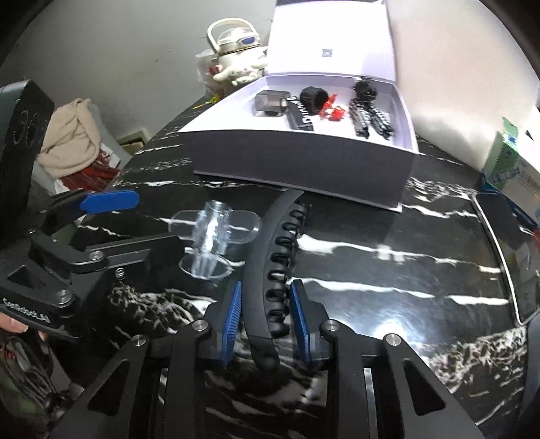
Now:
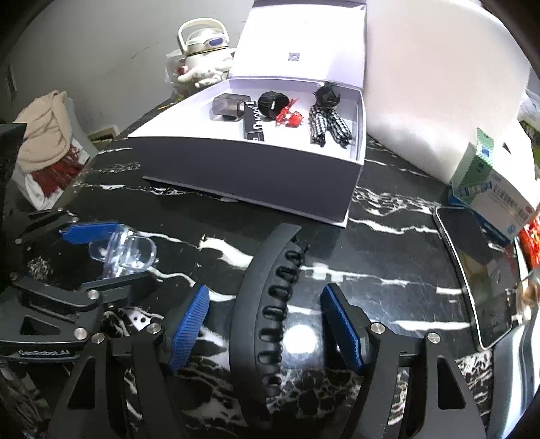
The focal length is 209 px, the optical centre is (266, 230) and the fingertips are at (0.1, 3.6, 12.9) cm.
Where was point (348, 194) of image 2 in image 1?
[403, 181]
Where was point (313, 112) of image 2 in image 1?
[353, 106]
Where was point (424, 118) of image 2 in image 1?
[455, 109]
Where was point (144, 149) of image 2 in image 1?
[197, 143]
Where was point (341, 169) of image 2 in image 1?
[396, 157]
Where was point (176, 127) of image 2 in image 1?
[222, 123]
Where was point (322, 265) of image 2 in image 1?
[385, 247]
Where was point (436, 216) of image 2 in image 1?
[474, 202]
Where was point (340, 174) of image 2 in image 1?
[395, 162]
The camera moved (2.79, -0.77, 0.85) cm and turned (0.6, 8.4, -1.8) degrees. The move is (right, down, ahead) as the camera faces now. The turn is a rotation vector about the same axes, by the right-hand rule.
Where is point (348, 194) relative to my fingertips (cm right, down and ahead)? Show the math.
Match in image 1: (403, 181)
Lens distortion: too large to triangulate
Depth ≈ 13.1 cm
Right of the camera ≈ 5.5 cm
Down from the camera ≈ -2.4 cm
Offset = (right, down, depth) - fingertips = (5.5, -2.4, 13.1) - (0.1, 3.6, 12.9) = (5.4, -6.0, 0.2) cm
Between the fingers? no
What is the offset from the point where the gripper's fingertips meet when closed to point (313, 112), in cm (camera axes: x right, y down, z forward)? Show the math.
Match in image 1: (353, 106)
Lens distortion: too large to triangulate
Depth ≈ 24.4 cm
Right of the camera ≈ 6.3 cm
Down from the camera ≈ -15.9 cm
Offset = (right, down, depth) - fingertips = (6.3, -15.9, 24.4) - (0.1, 3.6, 12.9) = (6.2, -19.5, 11.5) cm
Between the fingers? no
